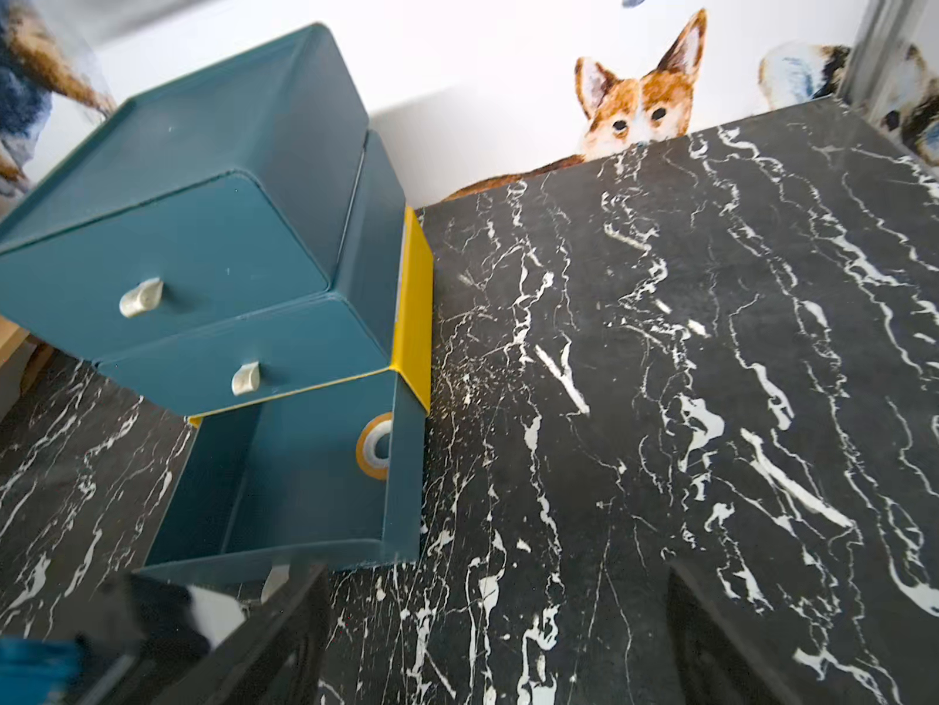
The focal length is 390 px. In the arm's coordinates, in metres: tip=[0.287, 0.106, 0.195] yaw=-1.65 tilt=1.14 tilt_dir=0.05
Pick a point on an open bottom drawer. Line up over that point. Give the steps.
Open bottom drawer: pixel (294, 482)
Where the gripper would land: (583, 646)
Error right in the image ≈ -0.238 m
Error up in the image ≈ 0.114 m
Image right, in the arm's axes = (cos(yaw), sin(yaw)) = (cos(-1.65), sin(-1.65)) = (-0.079, -0.997)
Image up, in the arm's axes = (-sin(yaw), cos(yaw)) = (0.997, -0.079)
Move = error right × image right + error up × image up = -0.238 × (-0.079, -0.997) + 0.114 × (0.997, -0.079) = (0.132, 0.228) m
Goal = tip + move = (0.287, 0.106) + (0.132, 0.228) = (0.419, 0.334) m
Length of the move = √(0.132² + 0.228²) = 0.263 m
Lined up before moving (within 0.02 m)? 0.263 ≥ 0.02, so no
